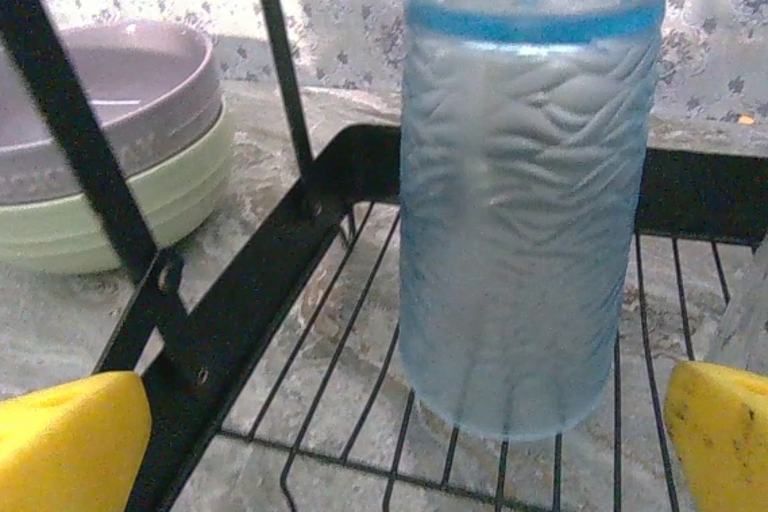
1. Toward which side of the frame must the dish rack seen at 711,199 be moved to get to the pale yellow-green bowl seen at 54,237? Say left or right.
left
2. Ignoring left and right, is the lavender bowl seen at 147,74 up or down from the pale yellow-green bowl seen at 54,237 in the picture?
up
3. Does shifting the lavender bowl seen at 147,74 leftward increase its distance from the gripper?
yes
